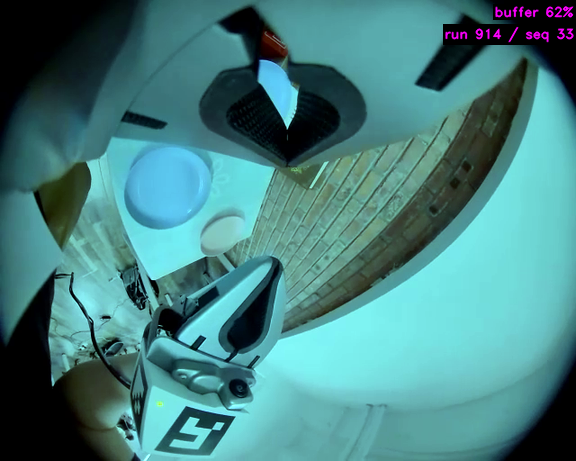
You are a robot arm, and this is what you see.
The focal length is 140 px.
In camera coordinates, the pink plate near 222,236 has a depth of 68.9 cm.
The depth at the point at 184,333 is 7.0 cm.
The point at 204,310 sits 8.1 cm from the camera.
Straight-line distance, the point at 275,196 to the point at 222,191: 30.3 cm.
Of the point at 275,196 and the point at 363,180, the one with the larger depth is the point at 275,196.
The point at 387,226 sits 46.9 cm from the camera.
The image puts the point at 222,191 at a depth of 50.6 cm.
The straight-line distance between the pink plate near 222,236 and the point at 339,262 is 62.6 cm.
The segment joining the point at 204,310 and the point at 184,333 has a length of 2.5 cm.
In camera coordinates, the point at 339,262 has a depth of 64.4 cm.
